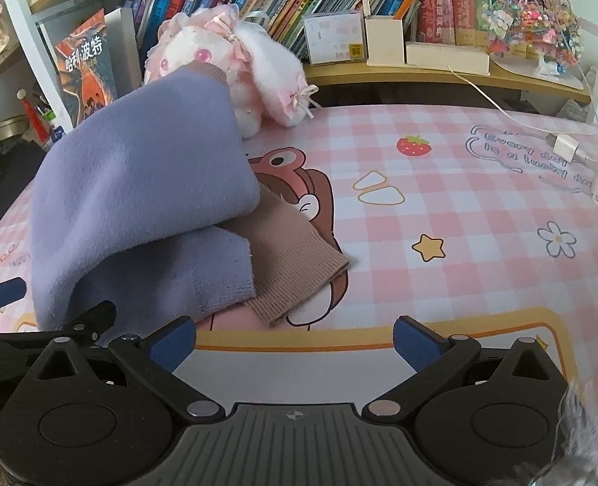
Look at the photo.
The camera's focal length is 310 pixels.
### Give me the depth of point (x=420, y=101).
That's 36.9 centimeters.

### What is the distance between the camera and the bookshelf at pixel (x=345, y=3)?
33.1 centimeters, roughly.

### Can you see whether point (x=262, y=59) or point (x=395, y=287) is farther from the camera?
Point (x=262, y=59) is the more distant one.

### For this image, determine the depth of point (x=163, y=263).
Roughly 19.2 centimeters from the viewpoint.

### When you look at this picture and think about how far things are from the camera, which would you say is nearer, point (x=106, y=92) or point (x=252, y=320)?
Point (x=252, y=320).

